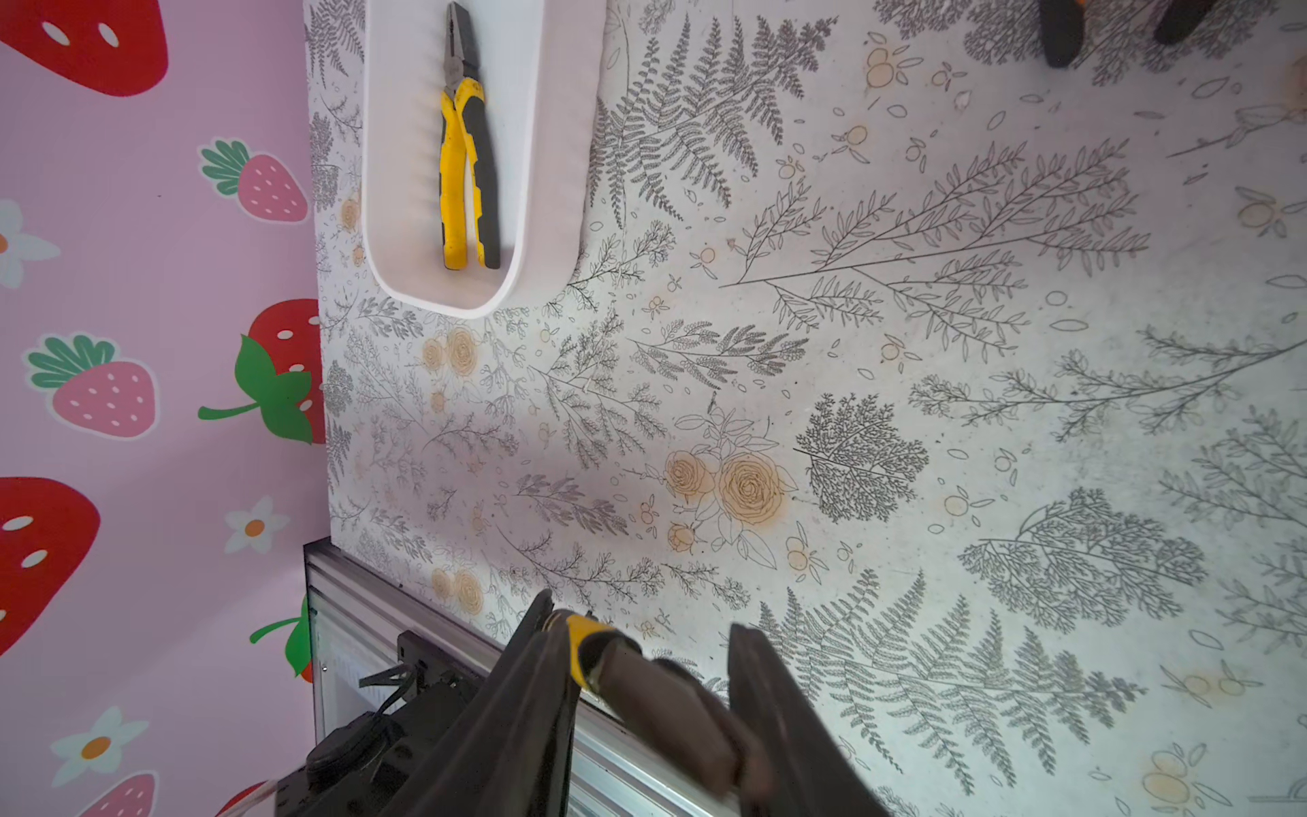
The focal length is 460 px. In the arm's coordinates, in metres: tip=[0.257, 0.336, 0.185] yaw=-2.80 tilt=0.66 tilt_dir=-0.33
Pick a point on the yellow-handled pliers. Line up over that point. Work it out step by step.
Yellow-handled pliers: pixel (465, 140)
Spot straight below the gripper: (815, 481)
Error right in the picture ≈ -0.239 m
Error up in the picture ≈ 0.205 m
Picture right, in the arm's axes = (cos(yaw), sin(yaw)) = (cos(-2.80), sin(-2.80)) = (-0.942, -0.335)
Picture up, in the arm's axes = (-sin(yaw), cos(yaw)) = (0.335, -0.942)
Move = error right · picture right + error up · picture up = -0.239 · (-0.942, -0.335) + 0.205 · (0.335, -0.942) = (0.294, -0.113) m
Goal = tip + move = (0.257, 0.336) + (0.294, -0.113) = (0.551, 0.223) m
Length of the move = √(0.294² + (-0.113)²) = 0.315 m
Lined up before moving (within 0.02 m)? 0.315 ≥ 0.02, so no
